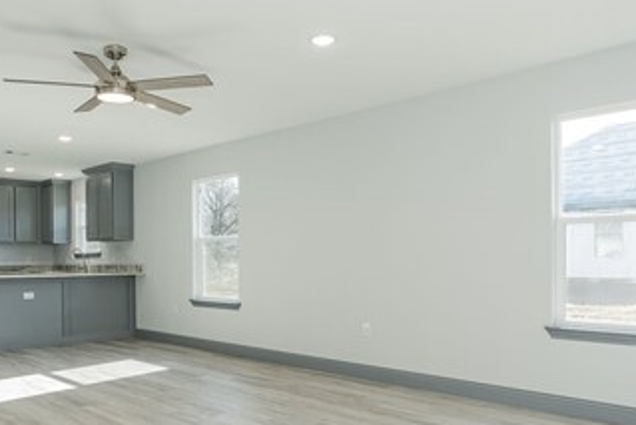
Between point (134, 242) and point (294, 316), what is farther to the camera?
point (134, 242)

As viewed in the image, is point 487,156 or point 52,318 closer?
point 487,156

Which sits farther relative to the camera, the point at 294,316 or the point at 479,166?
the point at 294,316

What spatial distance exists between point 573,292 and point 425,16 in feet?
7.08

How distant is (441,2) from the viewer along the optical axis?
320 centimetres

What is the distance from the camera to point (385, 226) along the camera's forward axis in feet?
16.6

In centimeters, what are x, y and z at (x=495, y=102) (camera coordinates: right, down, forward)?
(131, -80, 447)

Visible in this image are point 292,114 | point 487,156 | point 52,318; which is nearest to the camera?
point 487,156

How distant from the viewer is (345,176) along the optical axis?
5.42 metres

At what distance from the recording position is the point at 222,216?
6.75 meters

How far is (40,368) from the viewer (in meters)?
5.51

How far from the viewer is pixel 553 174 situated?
4196 mm

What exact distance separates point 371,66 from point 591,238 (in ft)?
6.31

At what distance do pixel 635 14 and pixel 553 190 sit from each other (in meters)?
1.20

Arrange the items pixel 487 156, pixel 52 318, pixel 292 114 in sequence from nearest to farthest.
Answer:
pixel 487 156 → pixel 292 114 → pixel 52 318

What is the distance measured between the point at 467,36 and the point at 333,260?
97.1 inches

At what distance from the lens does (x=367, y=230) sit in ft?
17.0

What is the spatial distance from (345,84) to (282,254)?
2.06m

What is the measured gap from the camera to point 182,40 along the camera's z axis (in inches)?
140

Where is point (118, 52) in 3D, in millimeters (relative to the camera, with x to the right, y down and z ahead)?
(-1240, -971, 3510)

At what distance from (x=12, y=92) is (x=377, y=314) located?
3545 millimetres

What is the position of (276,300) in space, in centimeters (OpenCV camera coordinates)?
(-46, 95, 596)

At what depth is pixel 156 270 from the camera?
7495 millimetres
